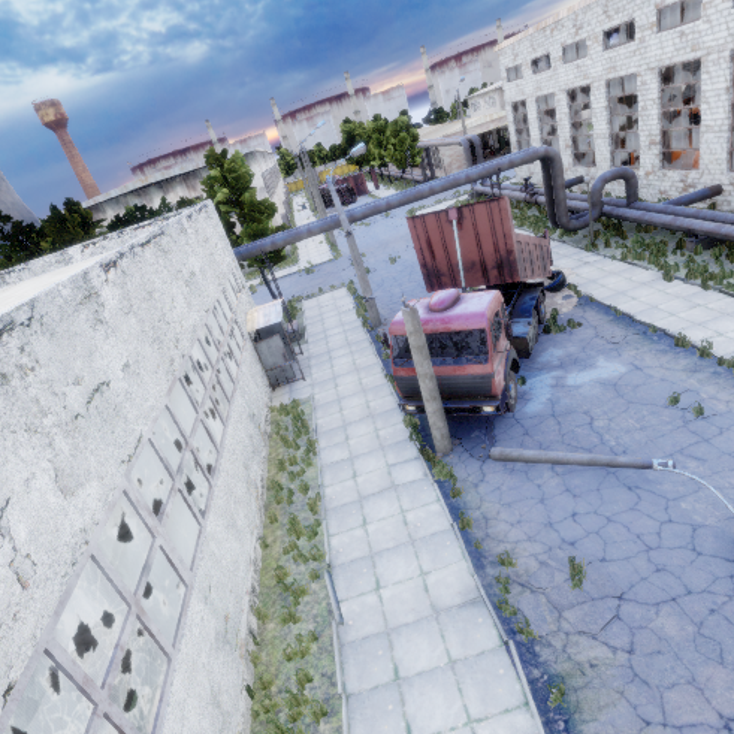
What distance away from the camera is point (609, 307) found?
61.2 ft

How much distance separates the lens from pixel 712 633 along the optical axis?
25.9ft

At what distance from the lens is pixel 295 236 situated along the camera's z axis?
76.9 ft

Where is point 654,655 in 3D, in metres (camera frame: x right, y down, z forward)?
(4.61, 4.65, 7.84)

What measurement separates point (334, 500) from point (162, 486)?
687 centimetres

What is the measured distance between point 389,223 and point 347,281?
1649cm

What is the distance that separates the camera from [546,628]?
341 inches

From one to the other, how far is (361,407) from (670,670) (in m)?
11.5

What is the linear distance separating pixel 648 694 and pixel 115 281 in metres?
11.4

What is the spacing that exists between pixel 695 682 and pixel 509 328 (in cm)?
770

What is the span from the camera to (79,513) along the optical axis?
5909mm

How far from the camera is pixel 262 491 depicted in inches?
560

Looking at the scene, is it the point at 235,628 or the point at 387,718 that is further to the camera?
the point at 235,628

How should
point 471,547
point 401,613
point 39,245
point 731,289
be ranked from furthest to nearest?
point 39,245, point 731,289, point 471,547, point 401,613

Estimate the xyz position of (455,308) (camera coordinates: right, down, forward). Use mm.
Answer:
(2363, -1580, 13022)

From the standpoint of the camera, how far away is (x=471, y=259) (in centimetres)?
1515

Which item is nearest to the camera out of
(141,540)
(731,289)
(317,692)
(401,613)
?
(317,692)

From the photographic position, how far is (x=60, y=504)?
562cm

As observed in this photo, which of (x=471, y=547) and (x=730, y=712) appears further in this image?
(x=471, y=547)

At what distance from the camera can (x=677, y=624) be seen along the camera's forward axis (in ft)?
26.8

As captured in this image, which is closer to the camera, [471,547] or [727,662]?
[727,662]

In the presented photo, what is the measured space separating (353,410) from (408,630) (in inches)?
350

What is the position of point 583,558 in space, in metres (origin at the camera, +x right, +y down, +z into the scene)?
(4.16, 3.68, 9.34)
